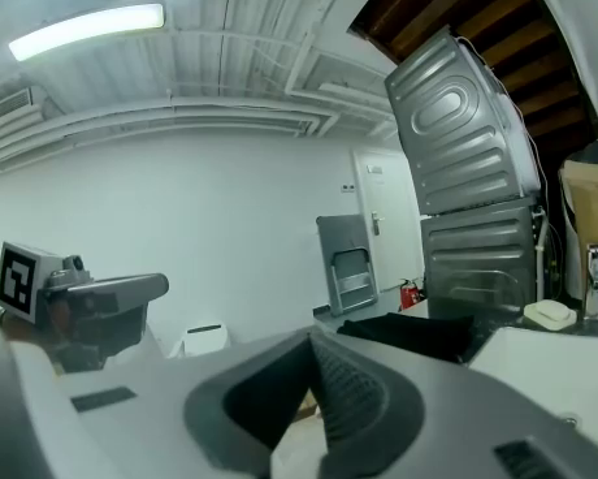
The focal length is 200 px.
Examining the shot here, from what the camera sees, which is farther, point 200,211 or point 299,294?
point 299,294

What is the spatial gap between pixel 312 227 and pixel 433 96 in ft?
5.760

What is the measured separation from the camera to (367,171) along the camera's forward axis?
2.677 meters

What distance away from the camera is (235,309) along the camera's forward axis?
1.895 m

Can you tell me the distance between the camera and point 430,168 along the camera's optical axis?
77.6 cm

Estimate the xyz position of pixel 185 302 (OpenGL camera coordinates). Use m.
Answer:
(-1.107, -0.616, -1.727)

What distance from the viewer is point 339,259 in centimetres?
213.7

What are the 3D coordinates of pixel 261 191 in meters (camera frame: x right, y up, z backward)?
(-0.409, 0.520, -2.100)

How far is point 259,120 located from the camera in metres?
2.029

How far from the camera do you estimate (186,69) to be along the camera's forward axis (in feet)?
4.468

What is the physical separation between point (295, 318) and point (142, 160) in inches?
93.74

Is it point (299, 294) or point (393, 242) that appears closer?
point (299, 294)

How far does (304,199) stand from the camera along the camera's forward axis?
2276mm

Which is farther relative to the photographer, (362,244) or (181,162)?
(362,244)

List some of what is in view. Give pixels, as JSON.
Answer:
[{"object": "black bag", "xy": [424, 332]}]

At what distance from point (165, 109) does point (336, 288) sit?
258.4 centimetres

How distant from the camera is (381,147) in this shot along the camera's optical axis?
9.344ft

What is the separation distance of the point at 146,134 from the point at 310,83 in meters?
1.865
